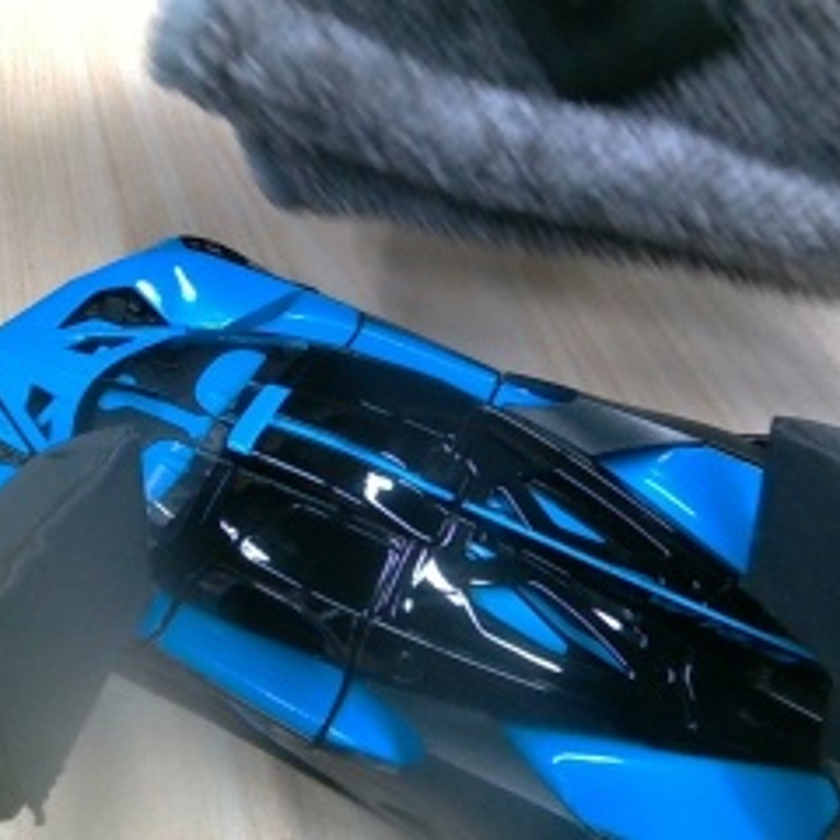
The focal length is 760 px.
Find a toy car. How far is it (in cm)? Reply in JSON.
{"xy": [453, 610], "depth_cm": 8.2}
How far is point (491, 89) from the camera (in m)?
0.107
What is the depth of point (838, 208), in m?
0.098
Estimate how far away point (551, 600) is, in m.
0.084
